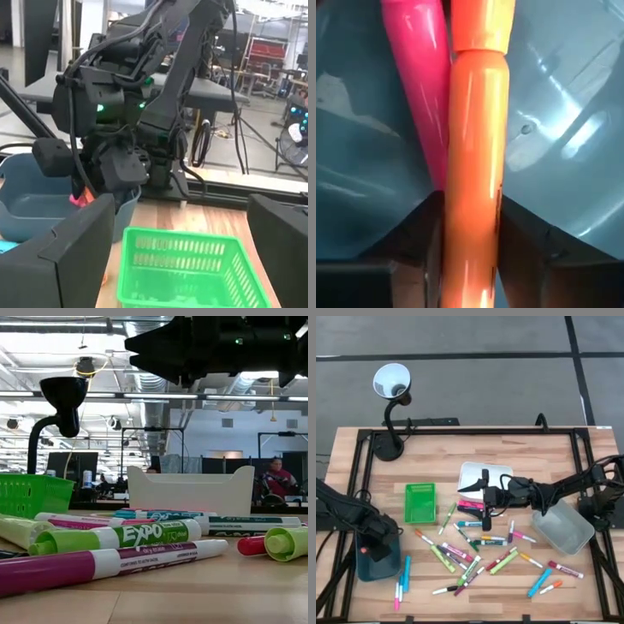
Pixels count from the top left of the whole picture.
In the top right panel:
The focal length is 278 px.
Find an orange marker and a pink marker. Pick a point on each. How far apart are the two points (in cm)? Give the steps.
Orange marker: pixel (476, 128), depth ≈ 8.2 cm
Pink marker: pixel (415, 77), depth ≈ 8.8 cm
Offset in the image plane ≈ 2.5 cm
Depth offset = 8.8 − 8.2 = 0.6 cm
Total distance = √(offset in the image plane² + depth offset²) = √(2.5² + 0.6²) = 2.6 cm
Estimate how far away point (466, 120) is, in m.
0.08
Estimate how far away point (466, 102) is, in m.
0.08
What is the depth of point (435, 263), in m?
0.07
